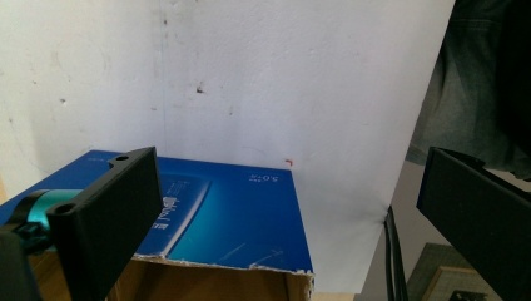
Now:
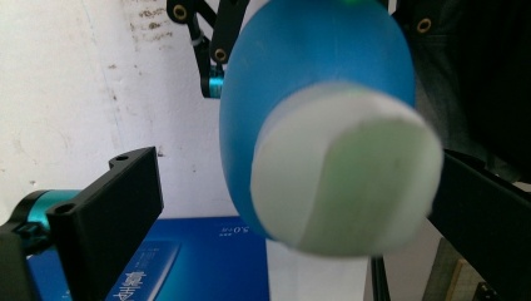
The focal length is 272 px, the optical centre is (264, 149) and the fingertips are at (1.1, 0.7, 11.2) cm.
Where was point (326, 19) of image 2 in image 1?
out of view
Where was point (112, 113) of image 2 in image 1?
[159, 38]
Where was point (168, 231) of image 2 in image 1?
[197, 169]
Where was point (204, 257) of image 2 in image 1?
[236, 195]
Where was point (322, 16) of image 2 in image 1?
out of view
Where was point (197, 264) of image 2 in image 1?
[229, 199]
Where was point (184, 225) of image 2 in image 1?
[214, 167]
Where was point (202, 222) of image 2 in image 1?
[230, 167]
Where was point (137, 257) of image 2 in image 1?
[167, 185]
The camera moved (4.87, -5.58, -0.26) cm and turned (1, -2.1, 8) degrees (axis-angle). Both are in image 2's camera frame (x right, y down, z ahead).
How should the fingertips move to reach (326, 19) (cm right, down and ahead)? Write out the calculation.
Match in image 1: out of view, so can't triangulate
Depth by eye ≈ 8.0 cm
Right of the camera = (x - centre x) · depth / focal length = (326 - 264) · 8.0 / 272 = 1.8 cm
Down from the camera = (y - centre y) · depth / focal length = (19 - 149) · 8.0 / 272 = -3.8 cm
From the fingertips = (right, down, depth) - fingertips = (1.8, -3.8, 8.0) - (1.1, 0.7, 11.2) = (0.7, -4.5, -3.2) cm
If I closed now, would that point be between the fingertips? no
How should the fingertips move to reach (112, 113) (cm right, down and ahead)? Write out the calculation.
Match in image 1: (159, 38)
Lens distortion: small
Corrected for the turn = (159, 38) rotated by (-1, 2.1, -8) degrees = (157, 60)
Shift in y = 60 - 113 = -53 px
Pixels from centre = 60 - 149 = -89 px
Depth = (focal length · move down - pixels from centre · move ahead) / shift = (272 · (-5.58) - (-89) · (-0.26)) / (-53) = (-1517.76 - 23.14) / (-53) = -1540.9 / (-53) = 29.1 cm
Right of the camera = (x - centre x) · depth / focal length = (112 - 264) · 29.1 / 272 = -16.3 cm
Down from the camera = (y - centre y) · depth / focal length = (113 - 149) · 29.1 / 272 = -3.9 cm
From the fingertips = (right, down, depth) - fingertips = (-16.3, -3.9, 29.1) - (1.1, 0.7, 11.2) = (-17.4, -4.6, 17.9) cm
If I closed now, would that point be between the fingertips? no
